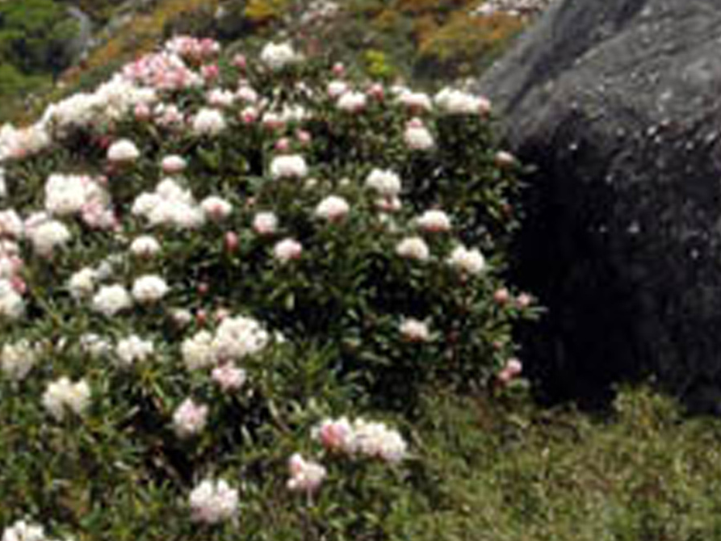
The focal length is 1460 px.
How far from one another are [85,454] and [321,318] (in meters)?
1.80

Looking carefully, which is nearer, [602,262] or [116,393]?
[116,393]

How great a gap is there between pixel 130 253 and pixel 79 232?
70 cm

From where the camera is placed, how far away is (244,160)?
28.5 ft

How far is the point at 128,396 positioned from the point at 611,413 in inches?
118

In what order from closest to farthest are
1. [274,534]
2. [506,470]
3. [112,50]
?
1. [274,534]
2. [506,470]
3. [112,50]

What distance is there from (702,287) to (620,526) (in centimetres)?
214

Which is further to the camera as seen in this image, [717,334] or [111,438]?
[717,334]

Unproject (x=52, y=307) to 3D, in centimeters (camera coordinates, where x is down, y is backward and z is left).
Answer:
(19, -735, 155)

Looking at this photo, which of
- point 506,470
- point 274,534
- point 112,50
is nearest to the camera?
point 274,534

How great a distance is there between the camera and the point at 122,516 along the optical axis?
5.65m

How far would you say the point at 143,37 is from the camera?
41.6 meters

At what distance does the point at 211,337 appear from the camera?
22.2 feet

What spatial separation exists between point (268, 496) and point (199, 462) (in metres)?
0.69

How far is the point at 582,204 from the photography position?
8687 mm

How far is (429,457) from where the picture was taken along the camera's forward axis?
7.23 metres

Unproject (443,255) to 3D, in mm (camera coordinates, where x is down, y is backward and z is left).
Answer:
(-80, -8112, -460)

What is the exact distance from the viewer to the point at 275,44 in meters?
9.94

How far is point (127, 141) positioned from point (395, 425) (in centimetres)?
272

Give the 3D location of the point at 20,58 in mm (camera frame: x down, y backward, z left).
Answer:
(-7889, -55415, 12722)

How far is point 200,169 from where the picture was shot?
8820 mm

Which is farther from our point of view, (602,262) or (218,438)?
(602,262)

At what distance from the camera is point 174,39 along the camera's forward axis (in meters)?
10.6
